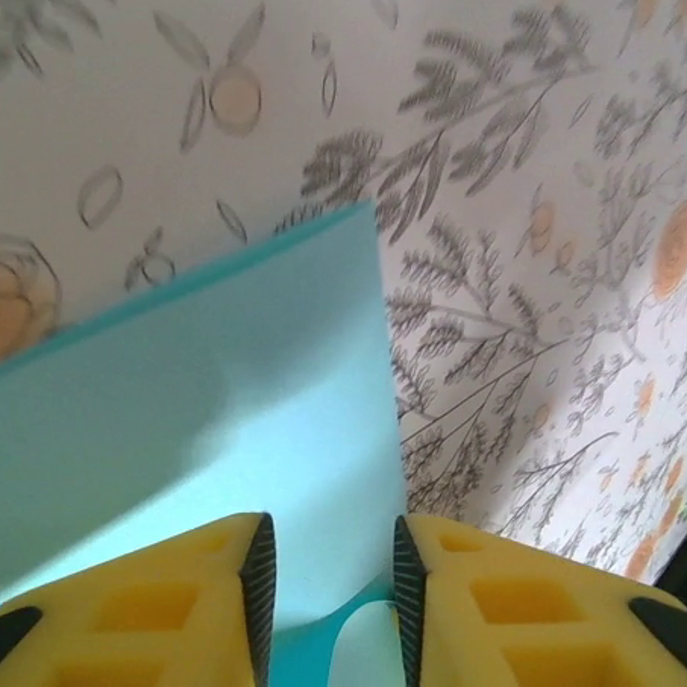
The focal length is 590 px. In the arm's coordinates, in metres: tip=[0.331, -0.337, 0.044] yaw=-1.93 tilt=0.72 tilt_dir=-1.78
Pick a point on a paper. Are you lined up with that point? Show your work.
Paper: at (229, 392)
Going straight down, the gripper lands at: (241, 469)
Error right in the image ≈ -0.002 m
Error up in the image ≈ 0.016 m
Image right, in the arm's axes = (cos(yaw), sin(yaw)) = (cos(-1.93), sin(-1.93)) = (-0.352, -0.936)
Image up, in the arm's axes = (-sin(yaw), cos(yaw)) = (0.936, -0.352)
Move = error right · image right + error up · image up = -0.002 · (-0.352, -0.936) + 0.016 · (0.936, -0.352) = (0.016, -0.004) m
Target = tip + move = (0.331, -0.337) + (0.016, -0.004) = (0.347, -0.341) m
Distance to move = √(0.016² + (-0.004)²) = 0.016 m
Lined up (within 0.02 m)? 0.016 < 0.02, so yes
